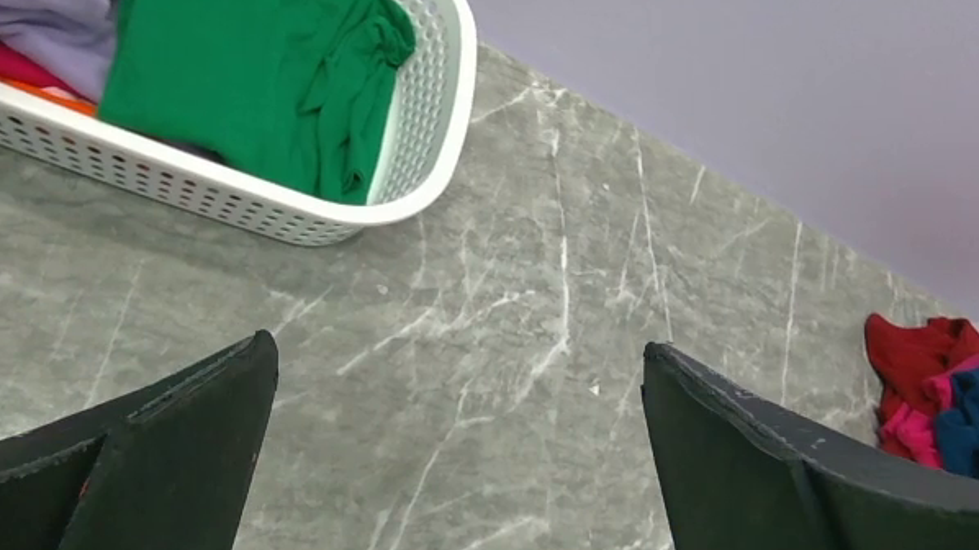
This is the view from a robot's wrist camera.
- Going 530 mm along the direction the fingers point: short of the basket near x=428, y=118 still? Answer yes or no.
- no
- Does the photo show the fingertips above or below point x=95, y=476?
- above
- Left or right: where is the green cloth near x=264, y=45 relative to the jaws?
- left
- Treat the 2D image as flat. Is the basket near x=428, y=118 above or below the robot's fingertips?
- above
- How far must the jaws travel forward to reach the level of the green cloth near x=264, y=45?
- 254 mm
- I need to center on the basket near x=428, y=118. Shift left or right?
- left
